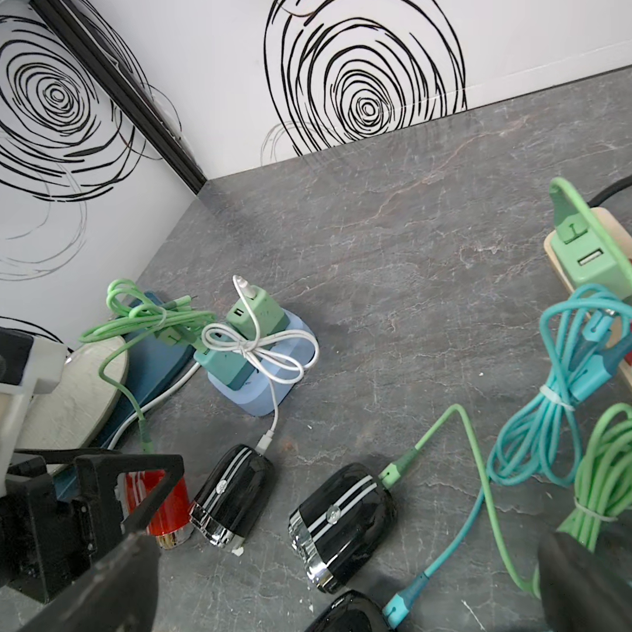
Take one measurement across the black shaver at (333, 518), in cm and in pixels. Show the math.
Physical size ~ 5.4 cm
Opposite edges: (311, 495), (371, 556)
Size in pixels = sqrt((371 - 311)**2 + (556 - 495)**2) = 86 px
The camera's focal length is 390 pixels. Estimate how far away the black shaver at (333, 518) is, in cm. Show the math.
Depth = focal length * physical size / size in pixels = 390 * 5.4 / 86 = 24.5 cm
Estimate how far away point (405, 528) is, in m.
0.262
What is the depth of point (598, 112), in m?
0.387
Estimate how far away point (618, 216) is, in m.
0.314
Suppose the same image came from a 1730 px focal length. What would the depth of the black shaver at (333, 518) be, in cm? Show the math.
Depth = focal length * physical size / size in pixels = 1730 * 5.4 / 86 = 108.6 cm
